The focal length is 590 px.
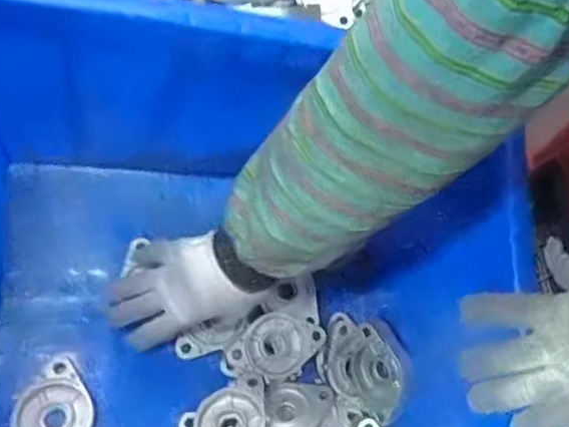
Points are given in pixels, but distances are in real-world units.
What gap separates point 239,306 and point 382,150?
259 mm

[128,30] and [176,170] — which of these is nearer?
[128,30]

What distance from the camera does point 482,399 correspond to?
39.6 cm

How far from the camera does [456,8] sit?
0.248 m

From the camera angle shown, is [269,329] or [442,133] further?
[269,329]

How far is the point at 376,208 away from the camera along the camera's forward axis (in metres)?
0.362

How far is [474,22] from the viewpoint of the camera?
0.800ft

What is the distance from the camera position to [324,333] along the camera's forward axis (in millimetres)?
607

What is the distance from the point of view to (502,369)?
38.8 cm

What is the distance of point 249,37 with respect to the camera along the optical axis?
396mm

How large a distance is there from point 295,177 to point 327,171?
23 mm

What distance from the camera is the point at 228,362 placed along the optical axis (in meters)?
0.582

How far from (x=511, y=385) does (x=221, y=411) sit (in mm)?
287

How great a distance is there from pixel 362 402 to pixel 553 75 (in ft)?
1.355

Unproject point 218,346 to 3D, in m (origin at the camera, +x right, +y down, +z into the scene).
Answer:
(-0.064, 0.131, 0.595)

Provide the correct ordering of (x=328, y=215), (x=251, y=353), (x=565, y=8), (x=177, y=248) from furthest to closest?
(x=251, y=353) → (x=177, y=248) → (x=328, y=215) → (x=565, y=8)

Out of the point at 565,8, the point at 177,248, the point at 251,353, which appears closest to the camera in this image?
the point at 565,8

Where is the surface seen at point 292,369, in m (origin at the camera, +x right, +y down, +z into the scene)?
(0.008, 0.155, 0.593)

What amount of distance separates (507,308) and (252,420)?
0.275 m

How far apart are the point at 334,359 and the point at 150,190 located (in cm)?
26.0

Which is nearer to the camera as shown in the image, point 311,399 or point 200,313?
point 200,313

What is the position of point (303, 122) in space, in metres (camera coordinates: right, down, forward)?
(0.011, -0.053, 0.351)

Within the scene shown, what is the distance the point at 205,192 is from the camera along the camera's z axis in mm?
652
